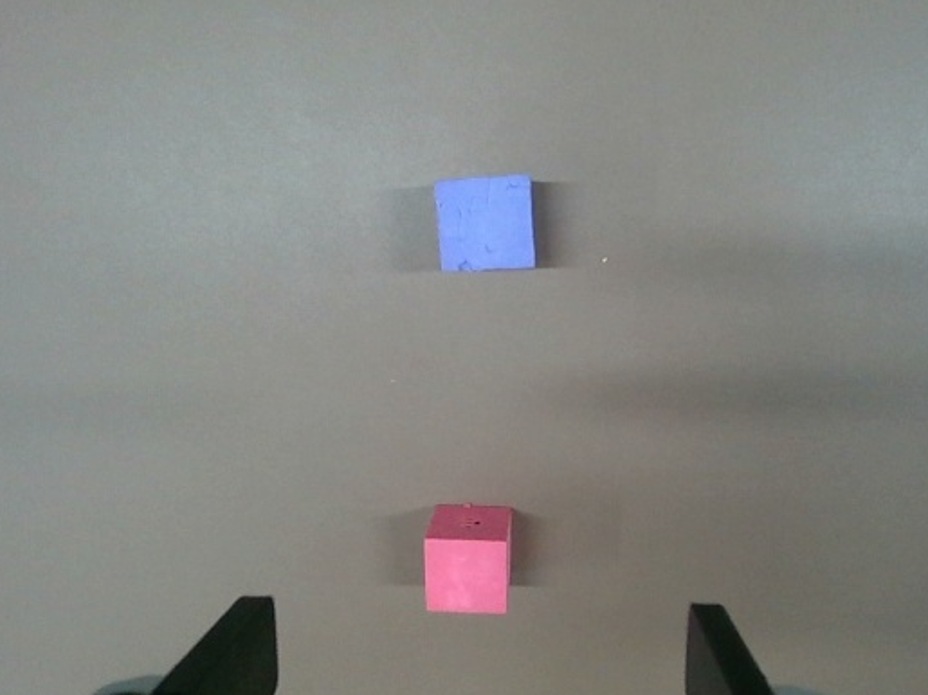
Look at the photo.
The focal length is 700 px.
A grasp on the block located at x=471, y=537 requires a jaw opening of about 0.060 m.
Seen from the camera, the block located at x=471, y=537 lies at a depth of 0.508 m.
